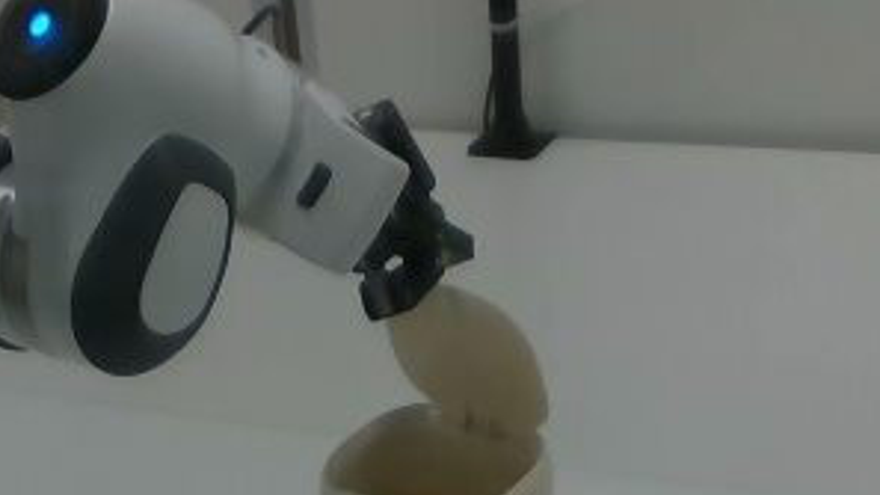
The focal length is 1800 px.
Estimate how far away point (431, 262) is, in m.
1.012
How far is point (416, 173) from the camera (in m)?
1.023
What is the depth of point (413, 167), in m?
1.021
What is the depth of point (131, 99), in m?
0.788
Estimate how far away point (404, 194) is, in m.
0.997
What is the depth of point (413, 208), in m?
1.013
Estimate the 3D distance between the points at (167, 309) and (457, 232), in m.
0.287
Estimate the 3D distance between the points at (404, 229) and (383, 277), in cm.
2.9
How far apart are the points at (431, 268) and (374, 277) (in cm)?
4.7
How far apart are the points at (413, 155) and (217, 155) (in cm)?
21.8
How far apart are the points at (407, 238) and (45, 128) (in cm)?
27.7
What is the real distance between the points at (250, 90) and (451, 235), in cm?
23.6
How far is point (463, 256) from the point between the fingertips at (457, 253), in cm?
1.2
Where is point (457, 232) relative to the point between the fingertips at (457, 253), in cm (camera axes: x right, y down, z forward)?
-0.2, -0.9, -2.0
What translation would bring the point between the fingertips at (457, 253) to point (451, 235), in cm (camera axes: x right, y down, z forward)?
-0.6, -0.7, -2.4
